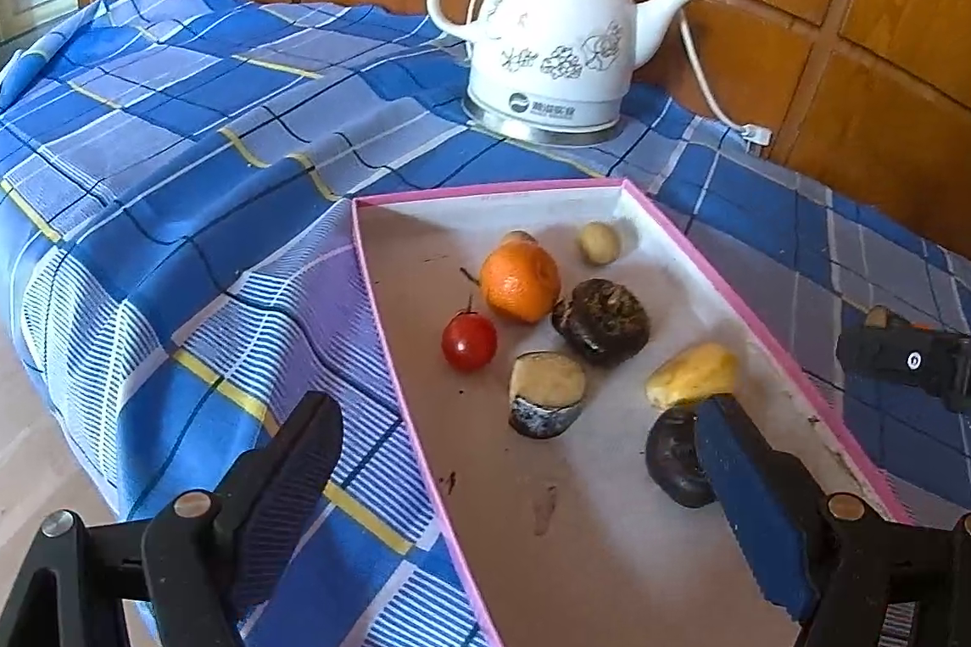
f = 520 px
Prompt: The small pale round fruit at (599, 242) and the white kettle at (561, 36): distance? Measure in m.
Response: 0.185 metres.

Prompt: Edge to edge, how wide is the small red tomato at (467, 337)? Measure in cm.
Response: 2.7 centimetres.

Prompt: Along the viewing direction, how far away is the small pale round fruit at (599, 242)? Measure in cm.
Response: 31.5 centimetres.

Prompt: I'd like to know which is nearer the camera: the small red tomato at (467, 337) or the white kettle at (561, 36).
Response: The small red tomato.

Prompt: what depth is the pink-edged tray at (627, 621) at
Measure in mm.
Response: 156 millimetres.

